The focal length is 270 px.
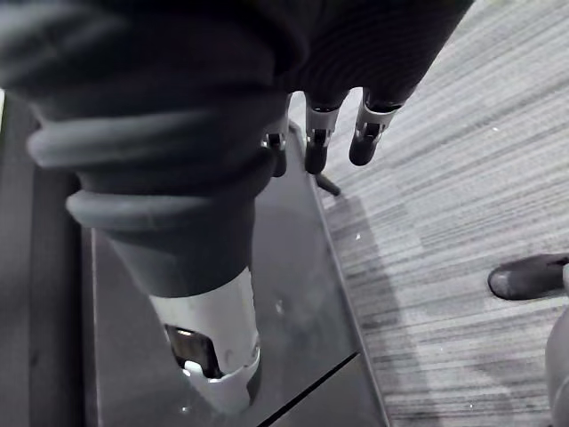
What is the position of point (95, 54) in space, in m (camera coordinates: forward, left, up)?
(0.036, 0.024, 0.023)

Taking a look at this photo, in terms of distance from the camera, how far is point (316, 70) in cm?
7.5

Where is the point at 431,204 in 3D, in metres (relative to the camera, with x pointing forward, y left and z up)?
(0.609, -0.351, 0.044)

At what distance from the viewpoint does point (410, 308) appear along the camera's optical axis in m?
0.608

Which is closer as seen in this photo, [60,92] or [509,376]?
[60,92]

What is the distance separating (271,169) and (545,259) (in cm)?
63.6

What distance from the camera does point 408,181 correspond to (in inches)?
25.41

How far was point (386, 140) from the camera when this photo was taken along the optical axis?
0.690 m

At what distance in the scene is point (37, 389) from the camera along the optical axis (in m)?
0.119

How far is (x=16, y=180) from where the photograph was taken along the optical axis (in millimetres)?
149

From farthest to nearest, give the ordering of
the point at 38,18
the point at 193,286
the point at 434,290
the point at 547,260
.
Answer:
the point at 434,290, the point at 547,260, the point at 193,286, the point at 38,18

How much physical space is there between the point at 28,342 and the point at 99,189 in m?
0.128

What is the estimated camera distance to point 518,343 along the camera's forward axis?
49.2 centimetres

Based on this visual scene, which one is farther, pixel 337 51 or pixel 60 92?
pixel 337 51

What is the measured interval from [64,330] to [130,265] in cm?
11.6

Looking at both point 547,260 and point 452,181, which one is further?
point 452,181

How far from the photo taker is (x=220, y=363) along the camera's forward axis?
7.8cm

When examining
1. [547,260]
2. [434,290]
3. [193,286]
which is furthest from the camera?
[434,290]

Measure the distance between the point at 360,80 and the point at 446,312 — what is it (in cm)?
63.0

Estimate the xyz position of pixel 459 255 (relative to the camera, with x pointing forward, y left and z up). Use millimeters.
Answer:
(566, -384, -68)

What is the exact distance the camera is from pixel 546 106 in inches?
20.18

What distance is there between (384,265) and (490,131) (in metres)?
0.363

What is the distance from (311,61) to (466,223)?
63.2cm
